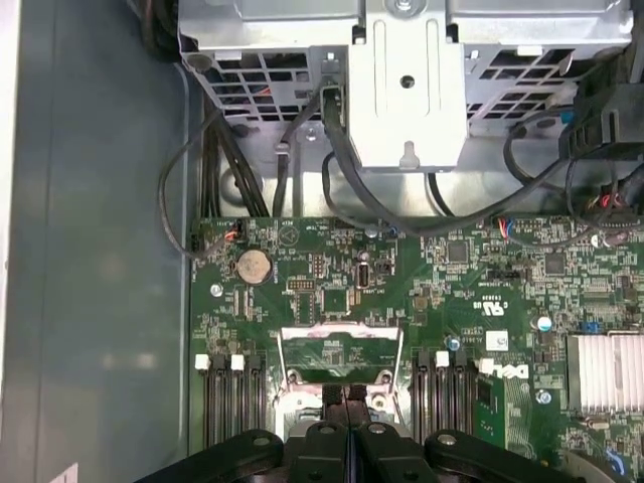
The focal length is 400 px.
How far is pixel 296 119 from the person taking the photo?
244 millimetres

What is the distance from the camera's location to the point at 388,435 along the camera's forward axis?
0.108 metres

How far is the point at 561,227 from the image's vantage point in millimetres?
240

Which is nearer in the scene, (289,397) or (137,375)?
(137,375)

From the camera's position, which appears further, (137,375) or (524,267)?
(524,267)

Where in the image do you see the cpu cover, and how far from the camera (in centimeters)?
[337,330], 23.8 centimeters

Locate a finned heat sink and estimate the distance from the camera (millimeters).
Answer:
[604, 373], 224 millimeters

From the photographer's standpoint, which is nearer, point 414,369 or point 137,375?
point 137,375

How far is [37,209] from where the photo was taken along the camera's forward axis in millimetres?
113

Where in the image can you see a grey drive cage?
(408, 91)

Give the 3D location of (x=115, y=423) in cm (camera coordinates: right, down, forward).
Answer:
(-8.5, 7.3, 16.4)

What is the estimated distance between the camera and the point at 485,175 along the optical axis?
0.841 ft

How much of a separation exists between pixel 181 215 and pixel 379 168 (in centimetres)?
13.0

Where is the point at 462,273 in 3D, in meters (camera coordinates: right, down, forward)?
(0.086, 0.016, 0.240)

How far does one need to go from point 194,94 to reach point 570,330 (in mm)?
270

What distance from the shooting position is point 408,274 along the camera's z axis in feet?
0.790

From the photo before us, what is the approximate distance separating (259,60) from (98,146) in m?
0.080

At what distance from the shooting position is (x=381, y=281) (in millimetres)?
241

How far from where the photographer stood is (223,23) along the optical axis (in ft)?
0.561

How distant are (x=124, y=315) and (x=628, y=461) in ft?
0.937
